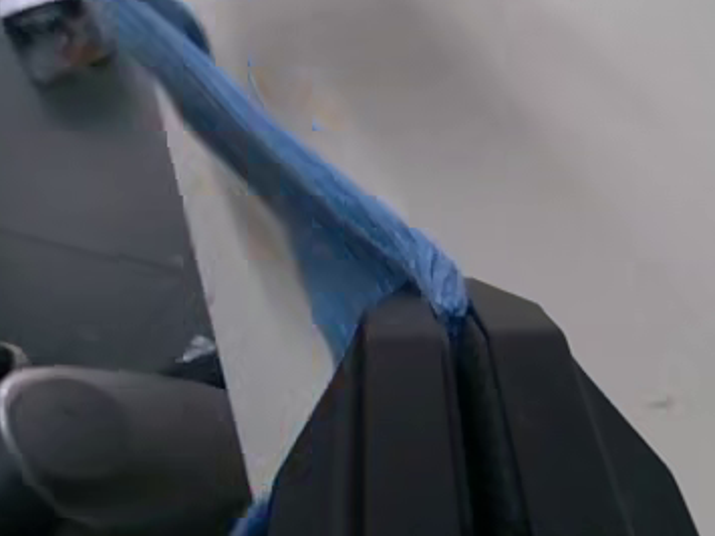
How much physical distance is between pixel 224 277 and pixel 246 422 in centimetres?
4.9

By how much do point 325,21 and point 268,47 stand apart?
0.98 inches

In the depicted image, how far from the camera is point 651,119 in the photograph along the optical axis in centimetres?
24.1

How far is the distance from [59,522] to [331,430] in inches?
11.91

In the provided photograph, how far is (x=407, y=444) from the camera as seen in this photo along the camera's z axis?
6.5 centimetres

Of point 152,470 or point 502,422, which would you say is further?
point 152,470

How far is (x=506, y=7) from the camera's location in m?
0.29

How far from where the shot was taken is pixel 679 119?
0.785 ft

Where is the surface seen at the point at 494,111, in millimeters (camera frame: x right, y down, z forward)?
(45, -51, 255)

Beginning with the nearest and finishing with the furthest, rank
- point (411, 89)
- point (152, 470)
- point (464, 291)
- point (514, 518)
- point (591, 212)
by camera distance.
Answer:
1. point (514, 518)
2. point (464, 291)
3. point (591, 212)
4. point (411, 89)
5. point (152, 470)

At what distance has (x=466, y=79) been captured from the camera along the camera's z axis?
10.55 inches

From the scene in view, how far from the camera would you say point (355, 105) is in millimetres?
271

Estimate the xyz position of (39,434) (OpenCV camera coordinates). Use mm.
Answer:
(-132, 69, 334)

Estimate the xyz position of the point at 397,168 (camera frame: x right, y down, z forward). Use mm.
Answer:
(13, -32, 248)

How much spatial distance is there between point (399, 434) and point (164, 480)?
32.5 centimetres

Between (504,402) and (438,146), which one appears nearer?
(504,402)

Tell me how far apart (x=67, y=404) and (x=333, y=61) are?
0.621ft

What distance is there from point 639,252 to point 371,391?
6.35 inches

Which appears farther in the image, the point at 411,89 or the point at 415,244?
the point at 411,89

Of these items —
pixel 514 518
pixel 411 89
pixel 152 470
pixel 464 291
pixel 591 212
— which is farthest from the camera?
pixel 152 470

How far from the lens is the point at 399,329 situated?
7.8cm

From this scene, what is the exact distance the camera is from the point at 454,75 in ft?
0.89

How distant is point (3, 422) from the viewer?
1.075 feet
